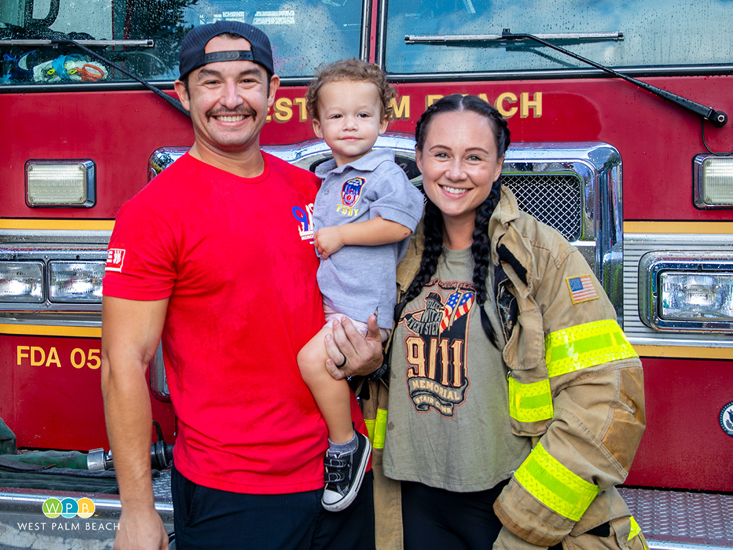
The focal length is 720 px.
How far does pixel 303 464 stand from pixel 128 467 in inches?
17.3

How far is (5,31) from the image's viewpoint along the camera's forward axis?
298cm

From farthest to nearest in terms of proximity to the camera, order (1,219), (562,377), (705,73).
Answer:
(1,219)
(705,73)
(562,377)

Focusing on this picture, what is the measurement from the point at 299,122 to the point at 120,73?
2.53 ft

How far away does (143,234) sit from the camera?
1.75 metres

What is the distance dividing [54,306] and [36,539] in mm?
867

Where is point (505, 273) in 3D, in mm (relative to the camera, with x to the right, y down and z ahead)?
(360, -3, 1851)

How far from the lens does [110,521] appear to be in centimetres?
248

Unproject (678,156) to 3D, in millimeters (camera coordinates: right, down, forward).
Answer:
(1100, -418, 2521)

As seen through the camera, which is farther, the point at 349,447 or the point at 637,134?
the point at 637,134

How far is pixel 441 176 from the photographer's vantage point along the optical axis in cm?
191

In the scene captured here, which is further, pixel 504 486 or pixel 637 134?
pixel 637 134

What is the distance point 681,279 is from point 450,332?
1.04 metres

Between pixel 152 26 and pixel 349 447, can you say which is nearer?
pixel 349 447

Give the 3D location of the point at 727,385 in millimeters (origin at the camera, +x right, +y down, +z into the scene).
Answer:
(1280, 390, 2529)

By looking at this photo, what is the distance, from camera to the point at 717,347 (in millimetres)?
2492

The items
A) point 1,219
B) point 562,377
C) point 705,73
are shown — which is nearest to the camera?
point 562,377

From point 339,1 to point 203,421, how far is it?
5.72ft

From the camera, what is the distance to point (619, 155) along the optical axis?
99.8 inches

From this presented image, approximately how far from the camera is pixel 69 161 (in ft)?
9.49

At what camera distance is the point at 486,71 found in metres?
2.64

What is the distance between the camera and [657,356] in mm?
2559

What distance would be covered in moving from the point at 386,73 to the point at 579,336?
138 cm
